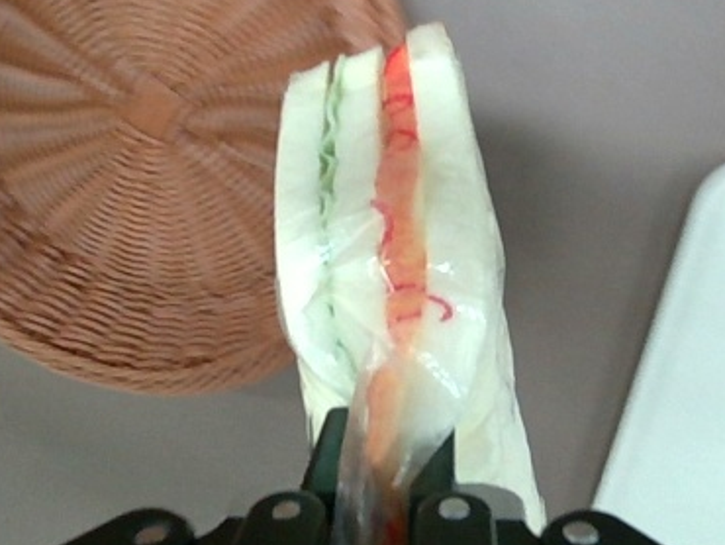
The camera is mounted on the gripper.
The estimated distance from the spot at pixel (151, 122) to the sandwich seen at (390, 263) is 29.9 cm.
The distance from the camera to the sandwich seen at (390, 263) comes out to 15.6 cm.
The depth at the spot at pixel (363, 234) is 16.4 cm.
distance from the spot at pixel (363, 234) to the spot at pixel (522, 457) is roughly 5.6 cm
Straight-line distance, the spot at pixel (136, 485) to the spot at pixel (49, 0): 30.0 cm.
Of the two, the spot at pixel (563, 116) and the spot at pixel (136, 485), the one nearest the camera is the spot at pixel (563, 116).
